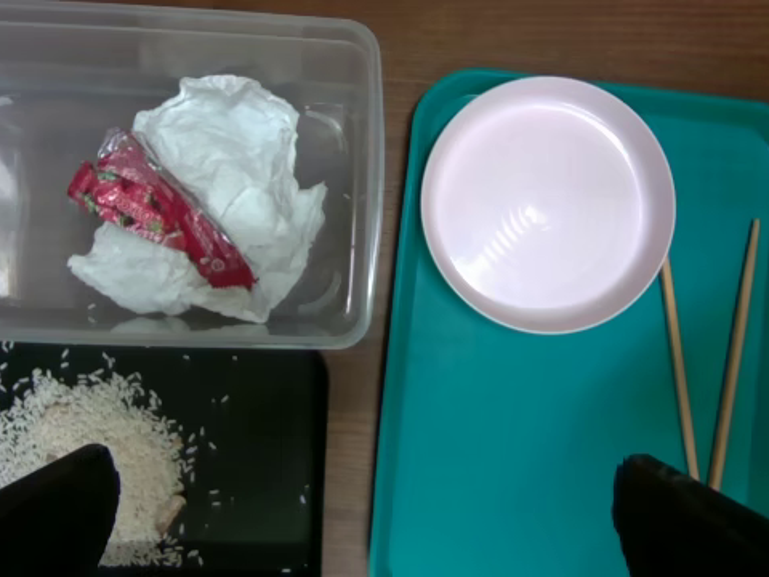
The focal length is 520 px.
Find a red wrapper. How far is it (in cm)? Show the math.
Position in the image: (122, 189)
Edges: (96, 163), (245, 263)
Size in pixels = sqrt((245 - 96)^2 + (263 - 163)^2) = 179 px
Real size: about 11.7 cm
Depth = focal length * real size / size in pixels = 520 * 11.7 / 179 = 34.0 cm
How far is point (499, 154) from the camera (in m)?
0.39
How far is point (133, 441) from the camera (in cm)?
37.8
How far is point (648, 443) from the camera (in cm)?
39.5
